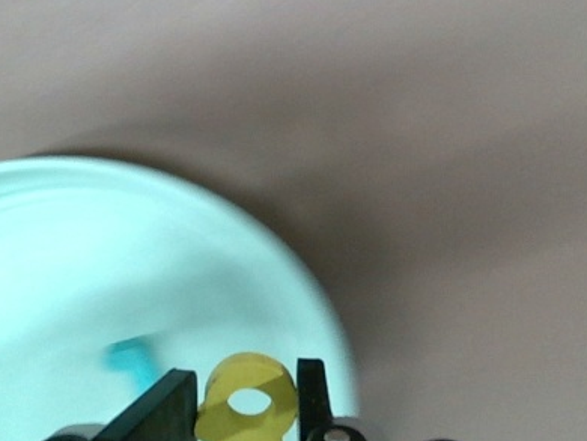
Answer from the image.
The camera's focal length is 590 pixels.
**Question:** quick check: the point at (x=413, y=405) or the point at (x=182, y=426) closer to cam?
a: the point at (x=413, y=405) b: the point at (x=182, y=426)
**Answer:** b

**Question:** Estimate the distance from the camera to the point at (x=121, y=325).
a: 22.3 cm b: 11.9 cm c: 41.8 cm d: 78.1 cm
**Answer:** a

**Question:** What is the distance between the point at (x=280, y=295) and the point at (x=182, y=426), measured point to point?
a: 7.3 cm b: 54.0 cm c: 27.8 cm d: 14.3 cm
**Answer:** a

**Question:** Tell me the distance from the viewpoint to the point at (x=280, y=295).
a: 65.9 cm b: 31.2 cm c: 45.3 cm d: 21.5 cm
**Answer:** d

